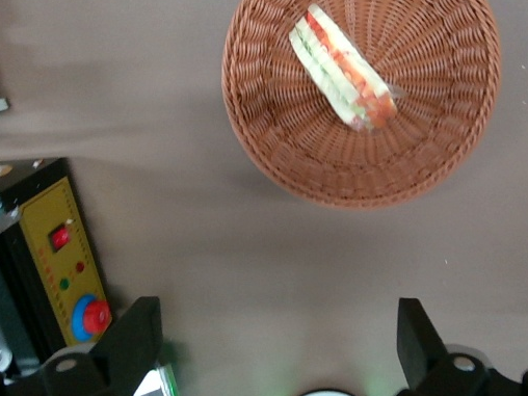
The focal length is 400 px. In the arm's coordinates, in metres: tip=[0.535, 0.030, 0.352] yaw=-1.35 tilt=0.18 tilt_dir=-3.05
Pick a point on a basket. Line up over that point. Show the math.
Basket: at (445, 128)
Spot straight below the gripper: (306, 122)
Error right in the image: about 0.162 m
Error up in the image: about -0.005 m
Image right, in the arm's axes = (cos(yaw), sin(yaw)) = (cos(-1.35), sin(-1.35)) = (0.219, -0.976)
Image up, in the arm's axes = (-sin(yaw), cos(yaw)) = (0.976, 0.219)
Move = error right * image right + error up * image up = 0.162 * (0.219, -0.976) + (-0.005) * (0.976, 0.219) = (0.031, -0.159) m
New position = tip + move = (0.535, 0.030) + (0.031, -0.159) = (0.566, -0.129) m
Distance to move = sqrt(0.031^2 + (-0.159)^2) = 0.162 m
Lined up to begin with (within 0.02 m)? 0.162 >= 0.02, so no
